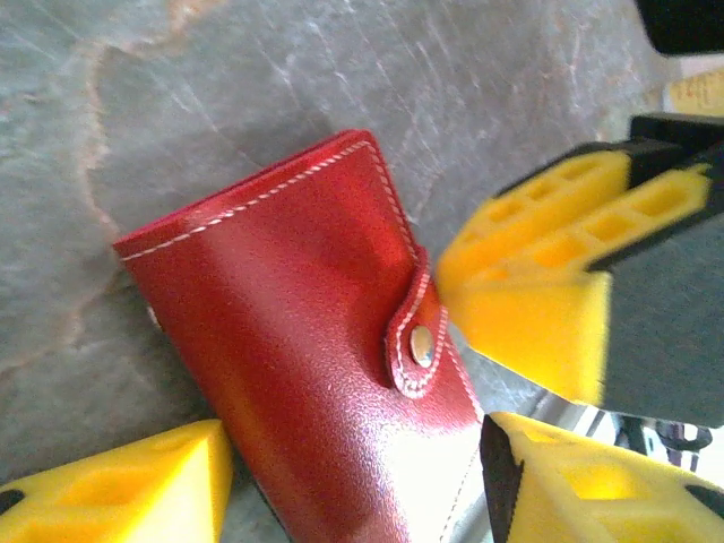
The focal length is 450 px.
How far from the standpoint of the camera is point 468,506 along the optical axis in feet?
0.529

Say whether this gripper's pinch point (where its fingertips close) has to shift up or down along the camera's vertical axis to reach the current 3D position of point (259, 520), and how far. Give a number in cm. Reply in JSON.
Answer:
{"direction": "down", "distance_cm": 2.4}

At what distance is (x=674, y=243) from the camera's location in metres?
0.084

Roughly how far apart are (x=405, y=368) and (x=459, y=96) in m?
0.121

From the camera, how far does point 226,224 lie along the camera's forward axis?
0.083m

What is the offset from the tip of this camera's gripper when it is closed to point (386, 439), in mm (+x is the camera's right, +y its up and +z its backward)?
(6, -3, -7)

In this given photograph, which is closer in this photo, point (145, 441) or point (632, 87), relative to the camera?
point (145, 441)

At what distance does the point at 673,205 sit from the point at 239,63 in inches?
4.17

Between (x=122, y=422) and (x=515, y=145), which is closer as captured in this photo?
(x=122, y=422)

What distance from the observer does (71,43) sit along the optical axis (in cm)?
8.5

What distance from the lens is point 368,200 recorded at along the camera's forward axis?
10.8cm

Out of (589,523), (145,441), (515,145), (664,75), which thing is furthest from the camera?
(664,75)

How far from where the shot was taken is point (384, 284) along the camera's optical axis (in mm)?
107

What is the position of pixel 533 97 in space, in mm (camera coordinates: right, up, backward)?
(89, 88, -222)

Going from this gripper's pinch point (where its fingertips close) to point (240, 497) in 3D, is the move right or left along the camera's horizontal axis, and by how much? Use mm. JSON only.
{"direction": "left", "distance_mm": 28}

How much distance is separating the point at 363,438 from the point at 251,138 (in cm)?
7.6

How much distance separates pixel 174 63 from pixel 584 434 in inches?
10.00

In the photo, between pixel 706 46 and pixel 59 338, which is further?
pixel 706 46

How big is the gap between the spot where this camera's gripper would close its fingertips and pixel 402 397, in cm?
1.7

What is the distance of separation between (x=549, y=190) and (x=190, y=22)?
0.348 ft

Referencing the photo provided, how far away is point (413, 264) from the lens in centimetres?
11.7

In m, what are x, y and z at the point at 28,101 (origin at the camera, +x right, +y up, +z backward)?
(-0.059, 0.031, -0.080)

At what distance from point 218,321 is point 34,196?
0.040m

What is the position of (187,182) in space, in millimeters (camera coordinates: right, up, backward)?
(-38, 20, -98)

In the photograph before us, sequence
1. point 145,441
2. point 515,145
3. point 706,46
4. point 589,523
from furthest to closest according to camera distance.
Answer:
point 515,145, point 706,46, point 145,441, point 589,523

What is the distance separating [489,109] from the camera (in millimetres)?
191

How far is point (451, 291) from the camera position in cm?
11.7
